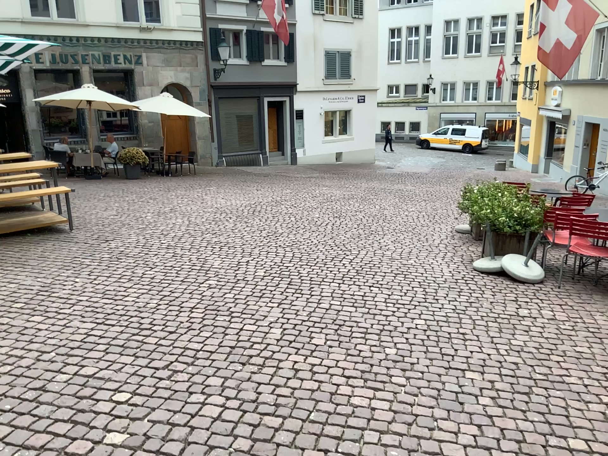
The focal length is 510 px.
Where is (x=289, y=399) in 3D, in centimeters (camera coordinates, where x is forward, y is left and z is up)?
(292, 5, -99)

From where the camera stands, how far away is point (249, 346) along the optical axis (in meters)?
3.66

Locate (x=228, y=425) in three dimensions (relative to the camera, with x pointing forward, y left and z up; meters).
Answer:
(2.62, 0.37, -1.02)

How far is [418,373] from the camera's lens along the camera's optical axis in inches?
131

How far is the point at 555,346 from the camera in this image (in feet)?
12.6

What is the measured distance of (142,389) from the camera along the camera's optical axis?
2955mm

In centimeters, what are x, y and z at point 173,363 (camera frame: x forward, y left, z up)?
(333, 83, -89)

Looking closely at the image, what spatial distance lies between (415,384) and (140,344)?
1923 millimetres

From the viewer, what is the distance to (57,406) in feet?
9.00

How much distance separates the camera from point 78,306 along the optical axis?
173 inches

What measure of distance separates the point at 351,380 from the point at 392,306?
1.60 meters

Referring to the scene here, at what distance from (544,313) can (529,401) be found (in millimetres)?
1829

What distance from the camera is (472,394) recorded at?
10.00 ft

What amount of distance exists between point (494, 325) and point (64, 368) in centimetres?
330

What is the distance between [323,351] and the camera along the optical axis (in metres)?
3.63

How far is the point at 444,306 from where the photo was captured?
471 cm
